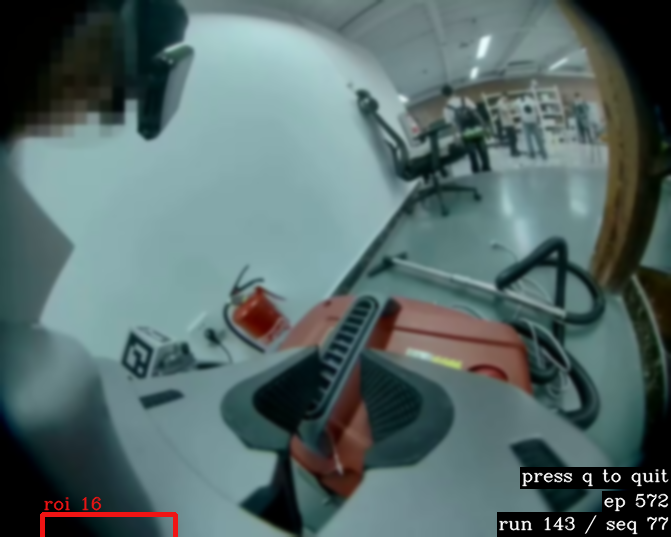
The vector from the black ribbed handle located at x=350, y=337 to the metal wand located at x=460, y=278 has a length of 61.2 centimeters.
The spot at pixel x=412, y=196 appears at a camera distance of 159.2 centimeters.
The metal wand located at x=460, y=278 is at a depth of 51.6 centimeters.
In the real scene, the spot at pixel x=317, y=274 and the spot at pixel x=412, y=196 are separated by 151.4 centimeters, point to point.
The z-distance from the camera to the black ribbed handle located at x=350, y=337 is 11.3 centimeters.
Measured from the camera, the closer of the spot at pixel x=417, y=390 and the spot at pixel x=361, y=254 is the spot at pixel x=417, y=390.
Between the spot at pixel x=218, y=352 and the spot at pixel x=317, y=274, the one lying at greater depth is the spot at pixel x=317, y=274.
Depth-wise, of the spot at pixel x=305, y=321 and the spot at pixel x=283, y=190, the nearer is the spot at pixel x=305, y=321.
